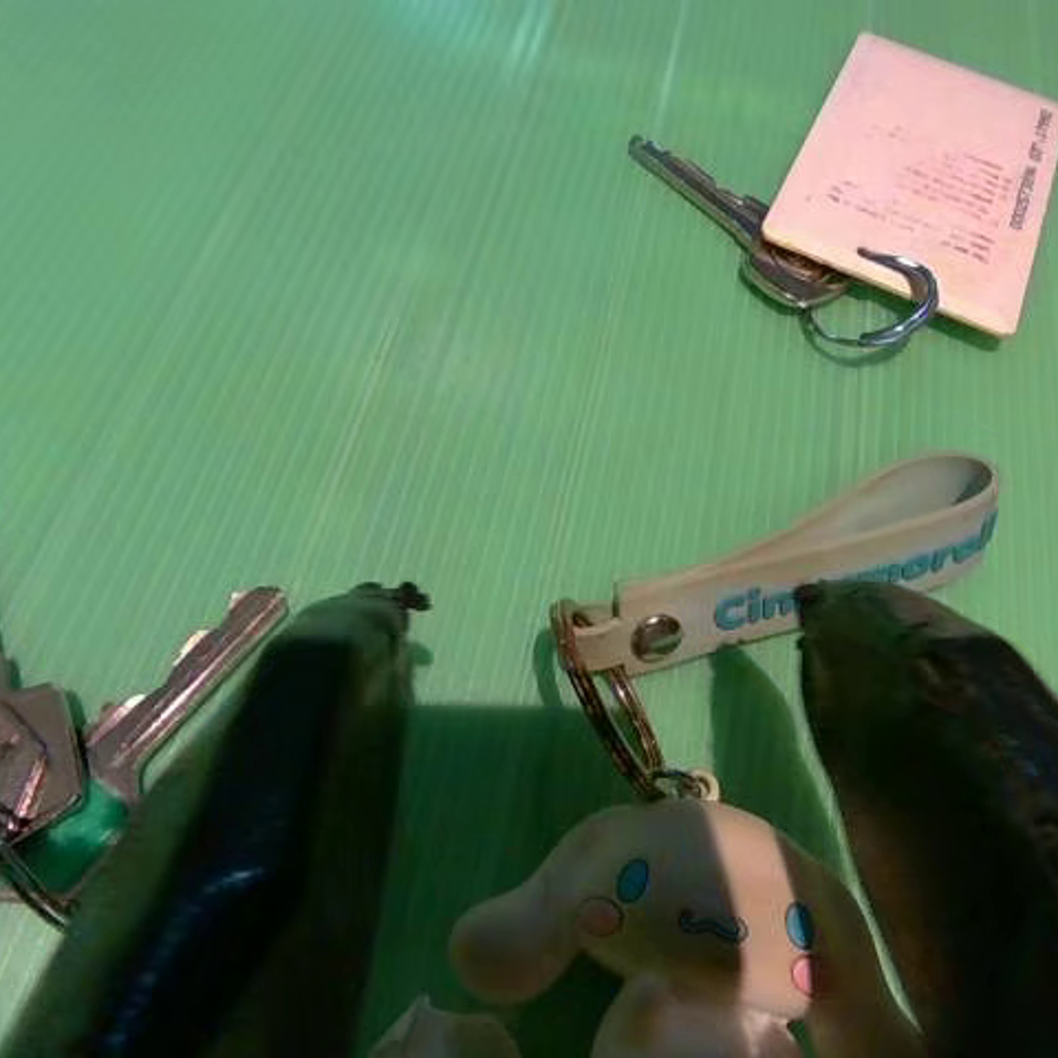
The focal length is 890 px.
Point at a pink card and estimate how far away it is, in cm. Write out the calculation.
Pixel: (929, 159)
Opposite edges: (811, 132), (1040, 224)
Span in pixels = sqrt((1040 - 811)^2 + (224 - 132)^2) = 247 px
Actual span ≈ 4.6 cm
Depth = focal length * actual span / span in pixels = 890 * 4.6 / 247 = 16.6 cm
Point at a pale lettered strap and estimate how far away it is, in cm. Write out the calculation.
Pixel: (915, 527)
Opposite edges: (576, 638), (996, 498)
Span in pixels = sqrt((996 - 576)^2 + (638 - 498)^2) = 443 px
Actual span ≈ 6.3 cm
Depth = focal length * actual span / span in pixels = 890 * 6.3 / 443 = 12.7 cm
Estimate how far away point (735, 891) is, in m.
0.090
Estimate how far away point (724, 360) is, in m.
0.148
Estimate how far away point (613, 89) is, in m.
0.178
